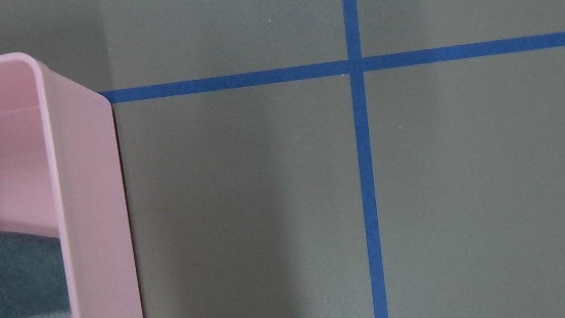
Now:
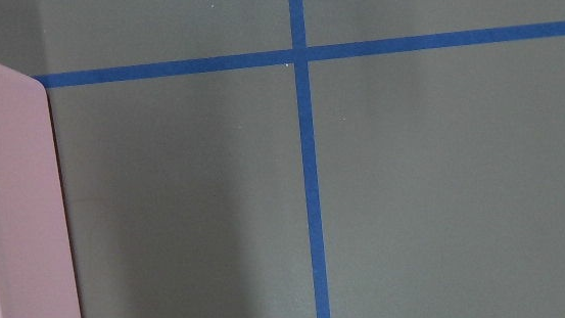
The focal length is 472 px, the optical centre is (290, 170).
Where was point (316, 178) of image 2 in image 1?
[372, 186]
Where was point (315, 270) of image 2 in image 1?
[373, 278]
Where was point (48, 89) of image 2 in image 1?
[113, 104]
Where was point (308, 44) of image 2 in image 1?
[363, 55]
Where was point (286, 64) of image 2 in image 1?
[342, 75]
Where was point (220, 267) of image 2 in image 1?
[278, 275]
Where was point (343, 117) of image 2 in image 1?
[399, 125]
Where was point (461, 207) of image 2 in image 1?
[521, 214]
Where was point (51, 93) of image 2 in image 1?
[116, 108]
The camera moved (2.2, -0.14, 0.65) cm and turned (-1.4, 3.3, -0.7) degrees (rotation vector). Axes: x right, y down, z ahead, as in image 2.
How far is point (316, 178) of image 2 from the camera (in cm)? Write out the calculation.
Match in image 1: (372, 186)
Lens distortion: small
Corrected for the turn = (372, 186) rotated by (1.4, -3.3, 0.7) degrees = (344, 175)
Disparity in x = 344 - 316 = 28 px
Pixels from centre = 344 - 290 = 54 px
Depth = (focal length · move right - pixels from centre · move ahead) / disparity = (472 · 2.2 - 54 · 0.65) / 28 = (1038.4 - 35.1) / 28 = 1003.3 / 28 = 35.8 cm
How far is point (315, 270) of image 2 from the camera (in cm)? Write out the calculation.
Match in image 1: (373, 278)
Lens distortion: small
Corrected for the turn = (373, 278) rotated by (1.4, -3.3, 0.7) degrees = (344, 266)
Disparity in x = 344 - 315 = 29 px
Pixels from centre = 344 - 290 = 54 px
Depth = (focal length · move right - pixels from centre · move ahead) / disparity = (472 · 2.2 - 54 · 0.65) / 29 = (1038.4 - 35.1) / 29 = 1003.3 / 29 = 34.6 cm
